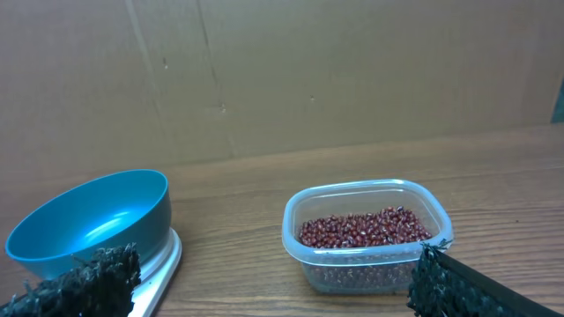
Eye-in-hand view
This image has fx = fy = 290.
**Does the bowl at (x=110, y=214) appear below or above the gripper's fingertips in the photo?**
above

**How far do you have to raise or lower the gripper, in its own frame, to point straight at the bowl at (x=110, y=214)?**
down by 6.6 in

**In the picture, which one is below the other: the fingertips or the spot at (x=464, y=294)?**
the spot at (x=464, y=294)

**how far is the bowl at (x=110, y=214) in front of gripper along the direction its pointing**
10.1 in

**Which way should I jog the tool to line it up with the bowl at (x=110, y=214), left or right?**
left

